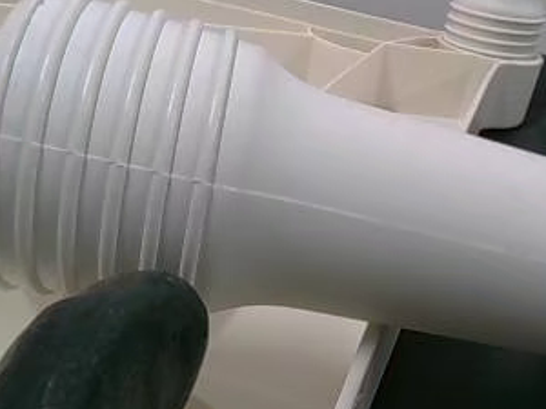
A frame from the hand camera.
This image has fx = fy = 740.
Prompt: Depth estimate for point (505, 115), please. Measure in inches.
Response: About 14.1 inches.

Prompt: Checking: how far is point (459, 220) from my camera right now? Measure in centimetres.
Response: The depth is 12.2 centimetres.

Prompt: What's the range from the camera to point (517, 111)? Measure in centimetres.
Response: Depth: 36.1 centimetres.

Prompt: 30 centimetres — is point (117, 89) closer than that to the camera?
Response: Yep.

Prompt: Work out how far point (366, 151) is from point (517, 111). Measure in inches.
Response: It comes to 10.4 inches.

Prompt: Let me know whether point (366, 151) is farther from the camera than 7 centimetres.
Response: Yep.

